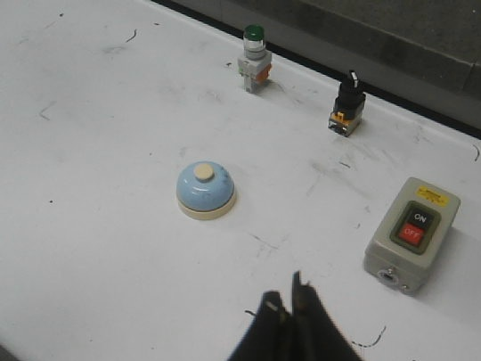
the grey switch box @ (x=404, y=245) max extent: 106 mm.
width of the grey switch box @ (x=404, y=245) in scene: 55 mm.
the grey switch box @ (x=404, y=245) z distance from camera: 386 mm.
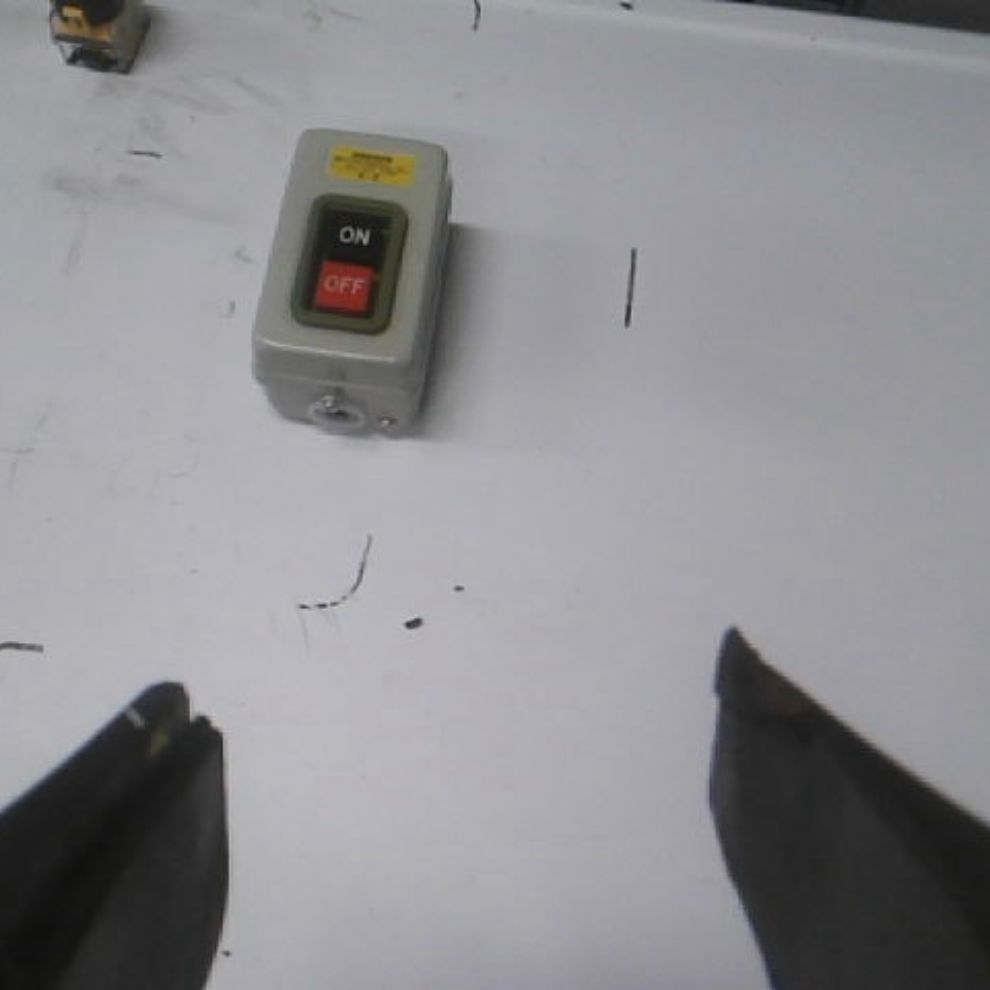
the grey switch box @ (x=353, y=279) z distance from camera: 341 mm.
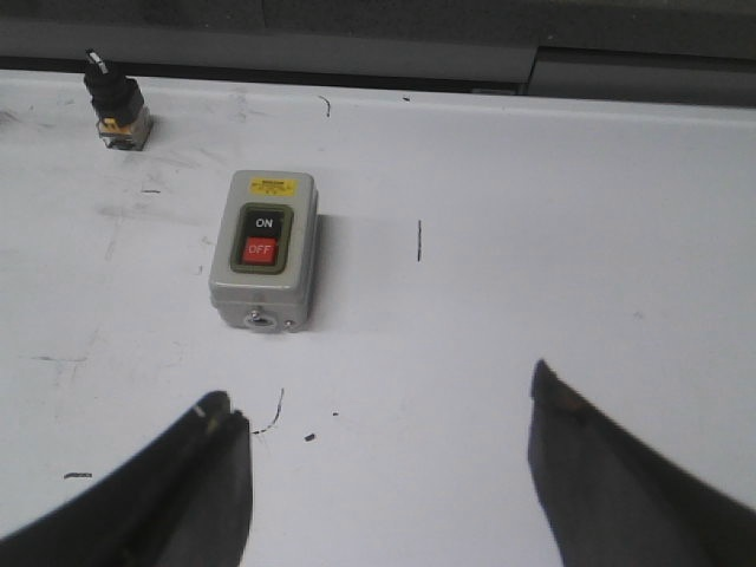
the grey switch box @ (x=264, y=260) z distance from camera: 348 mm.
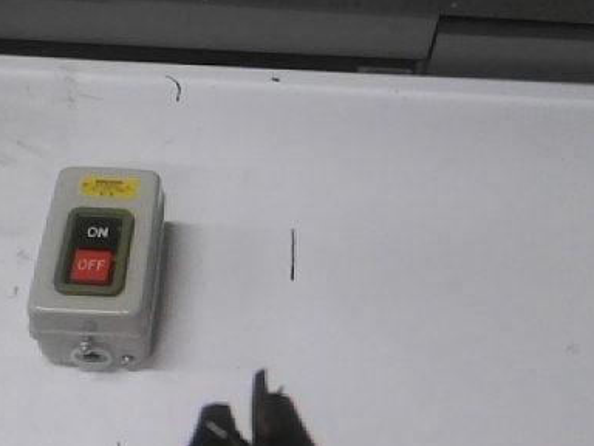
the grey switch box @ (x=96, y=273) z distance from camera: 362 mm.
